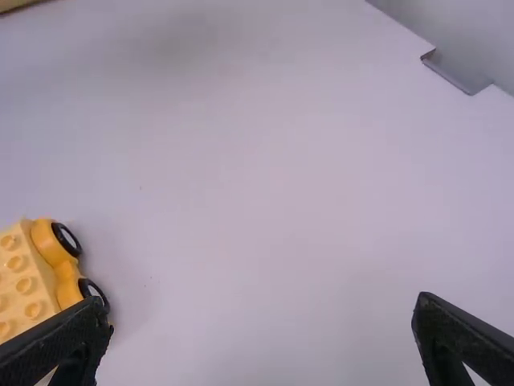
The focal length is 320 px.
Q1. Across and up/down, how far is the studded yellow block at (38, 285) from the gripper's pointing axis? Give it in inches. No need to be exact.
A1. 5 inches to the left and 2 inches down

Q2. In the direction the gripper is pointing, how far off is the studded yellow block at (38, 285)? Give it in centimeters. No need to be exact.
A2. roughly 6 centimeters

